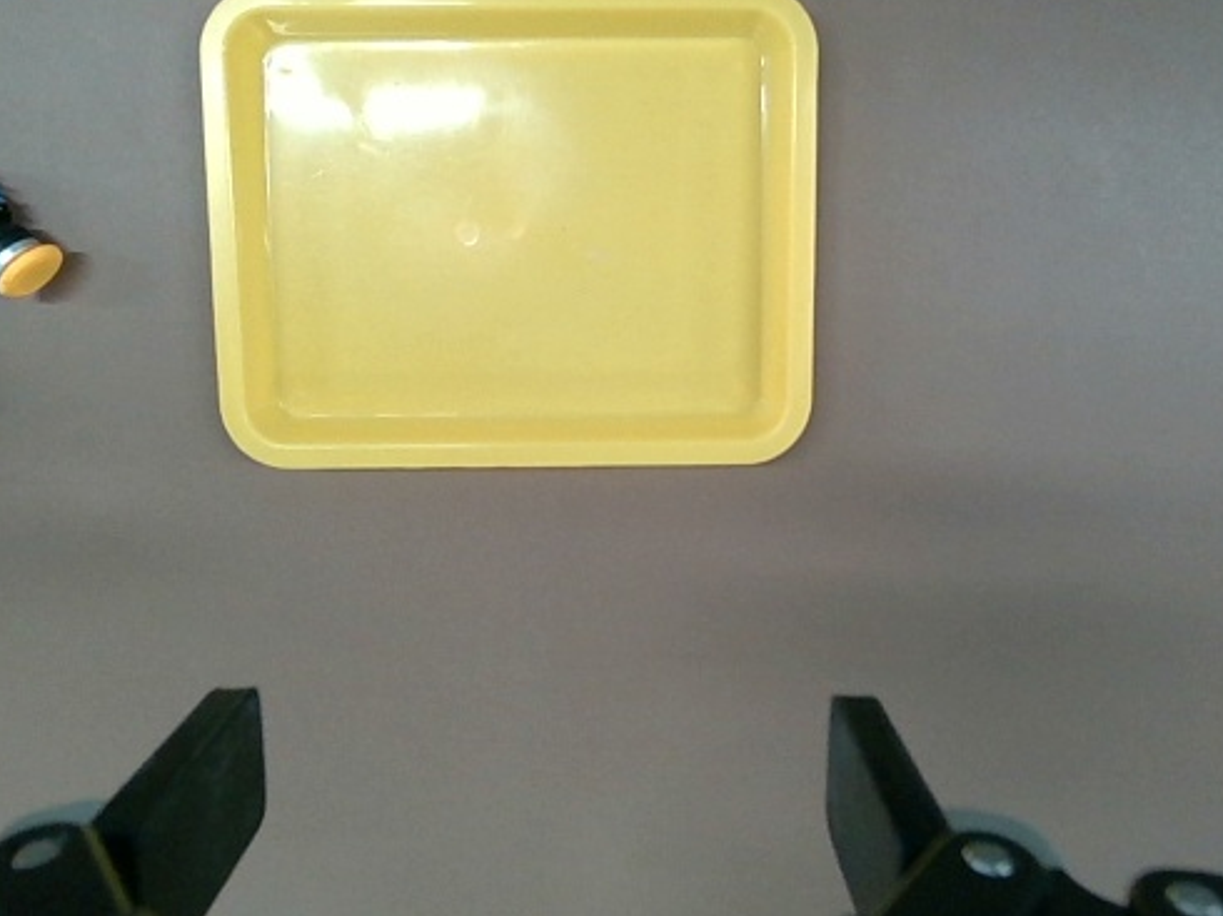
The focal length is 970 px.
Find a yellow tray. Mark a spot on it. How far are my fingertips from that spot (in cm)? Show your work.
Where the fingertips would meet: pixel (554, 717), depth ≈ 16.4 cm
Yellow tray: pixel (515, 210), depth ≈ 55.8 cm
Forward = object depth - fingertip depth = 55.8 - 16.4 = 39.4 cm
Right of the fingertips ≈ -4.8 cm
Down from the fingertips ≈ -14.9 cm
Distance = √(forward² + right² + down²) = √(39.4² + (-4.8)² + (-14.9)²) = 42.4 cm
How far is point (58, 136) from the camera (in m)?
0.548
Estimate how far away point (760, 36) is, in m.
0.539
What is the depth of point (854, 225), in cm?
56.1
